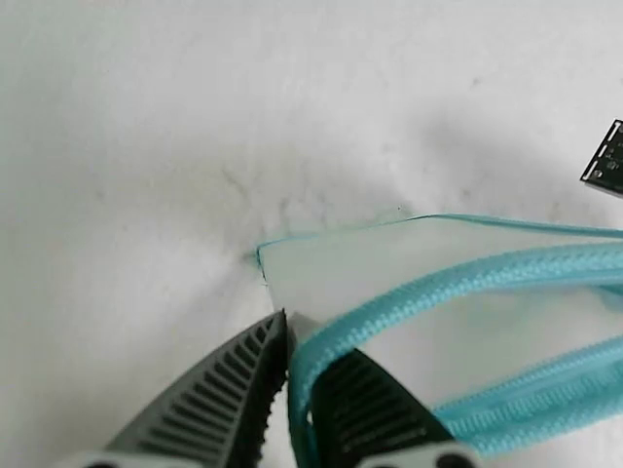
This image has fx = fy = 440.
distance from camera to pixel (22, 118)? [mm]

312 mm

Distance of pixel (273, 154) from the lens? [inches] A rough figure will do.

12 in

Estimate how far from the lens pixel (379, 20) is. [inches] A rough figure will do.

13 in

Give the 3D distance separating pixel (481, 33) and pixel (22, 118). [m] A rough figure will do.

0.34 m

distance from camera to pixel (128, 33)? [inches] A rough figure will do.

13 in

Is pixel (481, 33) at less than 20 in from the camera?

yes

